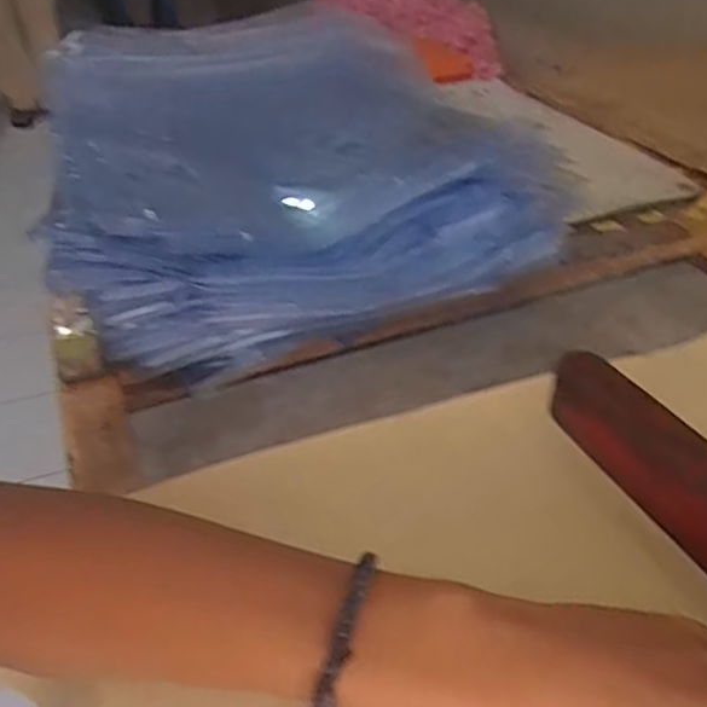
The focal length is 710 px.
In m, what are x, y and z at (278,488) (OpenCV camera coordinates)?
(-0.037, 0.068, 0.353)

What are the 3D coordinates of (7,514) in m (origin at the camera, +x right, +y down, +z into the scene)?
(-0.138, 0.064, 0.285)

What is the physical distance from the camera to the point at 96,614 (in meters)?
0.26

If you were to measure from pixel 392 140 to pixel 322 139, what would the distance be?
57 mm

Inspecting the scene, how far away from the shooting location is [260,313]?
1.359 feet

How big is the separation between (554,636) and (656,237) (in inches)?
16.40

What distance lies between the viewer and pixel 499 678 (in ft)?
0.69

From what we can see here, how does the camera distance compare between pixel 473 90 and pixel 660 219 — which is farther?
pixel 473 90

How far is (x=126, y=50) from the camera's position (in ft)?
1.90

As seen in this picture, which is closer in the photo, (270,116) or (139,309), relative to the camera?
(139,309)

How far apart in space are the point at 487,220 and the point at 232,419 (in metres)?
0.20

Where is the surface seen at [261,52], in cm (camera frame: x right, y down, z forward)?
(-8.0, -26.2, 62.3)

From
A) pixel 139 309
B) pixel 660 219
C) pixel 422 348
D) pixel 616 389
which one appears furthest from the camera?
pixel 660 219

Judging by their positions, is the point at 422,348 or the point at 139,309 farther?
the point at 422,348

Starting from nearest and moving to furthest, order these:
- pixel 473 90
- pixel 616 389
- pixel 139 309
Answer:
pixel 616 389 → pixel 139 309 → pixel 473 90

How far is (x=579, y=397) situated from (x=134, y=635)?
20.9 centimetres

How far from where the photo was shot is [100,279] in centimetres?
38.8

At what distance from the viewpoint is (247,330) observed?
1.354 feet

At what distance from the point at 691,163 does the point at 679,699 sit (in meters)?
0.56

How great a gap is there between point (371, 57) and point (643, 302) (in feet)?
1.04

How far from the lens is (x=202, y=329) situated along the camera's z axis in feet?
1.31

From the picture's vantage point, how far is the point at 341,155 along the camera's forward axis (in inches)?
20.70

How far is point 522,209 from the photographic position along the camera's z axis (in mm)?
447
